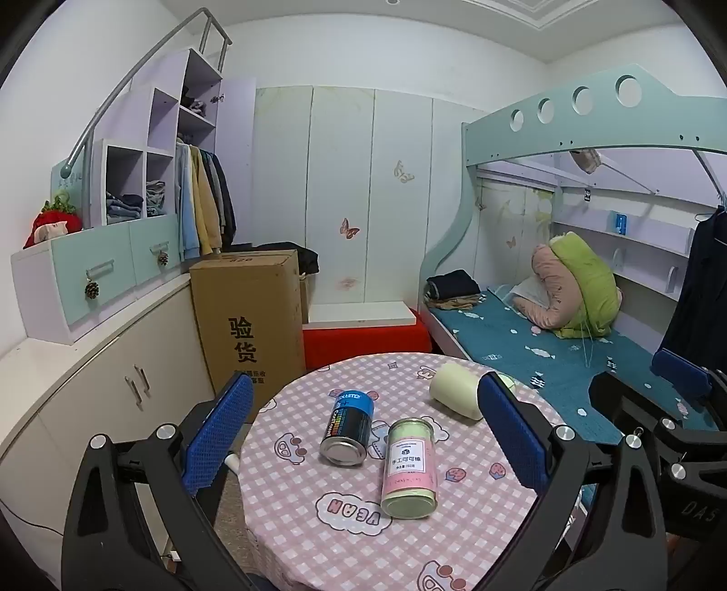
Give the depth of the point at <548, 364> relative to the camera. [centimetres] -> 107.2
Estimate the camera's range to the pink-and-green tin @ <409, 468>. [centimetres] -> 28.3
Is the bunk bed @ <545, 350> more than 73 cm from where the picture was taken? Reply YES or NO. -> YES
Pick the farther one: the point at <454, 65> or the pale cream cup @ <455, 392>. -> point at <454, 65>
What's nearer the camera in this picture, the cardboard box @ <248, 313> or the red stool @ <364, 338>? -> cardboard box
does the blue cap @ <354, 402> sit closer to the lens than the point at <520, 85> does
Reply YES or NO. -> YES
